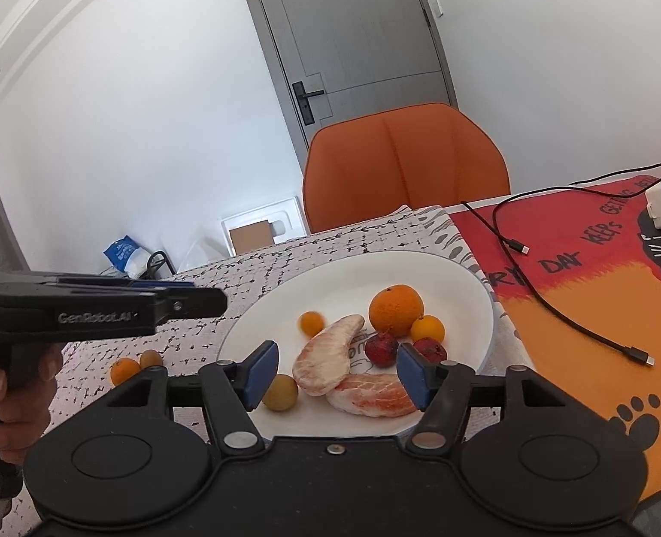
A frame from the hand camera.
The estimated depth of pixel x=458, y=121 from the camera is 66.6 centimetres.
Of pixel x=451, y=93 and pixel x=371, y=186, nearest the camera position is pixel x=371, y=186.
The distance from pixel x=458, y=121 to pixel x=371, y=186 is 27.2 centimetres.
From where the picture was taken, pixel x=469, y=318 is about 20.3 centimetres away.
